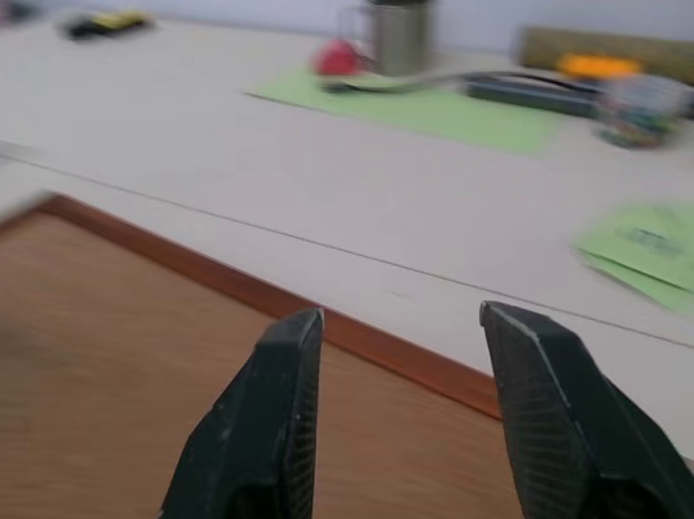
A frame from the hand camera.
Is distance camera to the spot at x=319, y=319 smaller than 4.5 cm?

no

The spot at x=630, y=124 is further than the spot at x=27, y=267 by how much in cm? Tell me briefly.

The spot at x=630, y=124 is farther by 10.8 cm.

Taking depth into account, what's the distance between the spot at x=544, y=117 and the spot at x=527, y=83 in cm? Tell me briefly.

Just about 4.4 cm.

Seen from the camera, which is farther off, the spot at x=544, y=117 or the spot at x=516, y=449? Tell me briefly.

The spot at x=544, y=117 is deeper.

